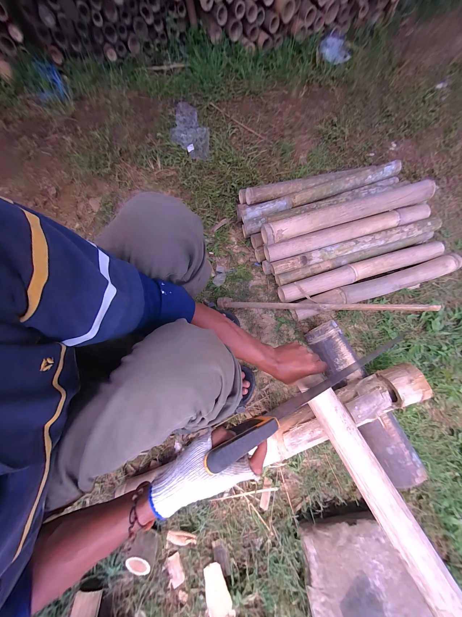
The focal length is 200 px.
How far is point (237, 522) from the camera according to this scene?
540 mm

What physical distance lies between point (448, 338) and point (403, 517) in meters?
0.57

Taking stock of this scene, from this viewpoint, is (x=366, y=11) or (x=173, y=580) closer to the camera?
(x=173, y=580)

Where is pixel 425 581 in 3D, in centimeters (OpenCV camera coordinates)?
(33.4, 46.6, 34.8)

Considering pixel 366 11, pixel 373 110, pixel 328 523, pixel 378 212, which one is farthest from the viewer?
pixel 366 11

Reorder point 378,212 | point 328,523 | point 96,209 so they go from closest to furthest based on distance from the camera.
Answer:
point 328,523 < point 378,212 < point 96,209

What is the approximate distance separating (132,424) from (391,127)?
157.6 cm

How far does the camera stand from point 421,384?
480mm

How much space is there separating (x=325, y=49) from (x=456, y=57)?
80.6 cm

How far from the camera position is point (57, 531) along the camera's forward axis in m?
0.28

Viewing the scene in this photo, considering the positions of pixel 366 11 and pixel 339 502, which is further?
pixel 366 11

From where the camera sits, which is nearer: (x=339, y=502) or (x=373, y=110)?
(x=339, y=502)

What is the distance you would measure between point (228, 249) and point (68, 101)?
1.15 m

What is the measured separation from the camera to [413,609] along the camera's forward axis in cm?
41.3

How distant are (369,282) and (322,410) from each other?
19.63 inches

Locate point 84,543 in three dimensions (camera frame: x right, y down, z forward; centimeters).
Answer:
(-19.3, 30.9, 26.8)

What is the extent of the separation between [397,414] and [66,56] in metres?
2.07

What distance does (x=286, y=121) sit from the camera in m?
0.99

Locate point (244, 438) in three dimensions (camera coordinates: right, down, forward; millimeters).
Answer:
(20, 190, 298)

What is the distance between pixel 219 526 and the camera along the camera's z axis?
0.53 m

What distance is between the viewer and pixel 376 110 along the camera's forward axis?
1045 mm

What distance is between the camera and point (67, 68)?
3.427 feet

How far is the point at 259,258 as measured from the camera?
754 millimetres
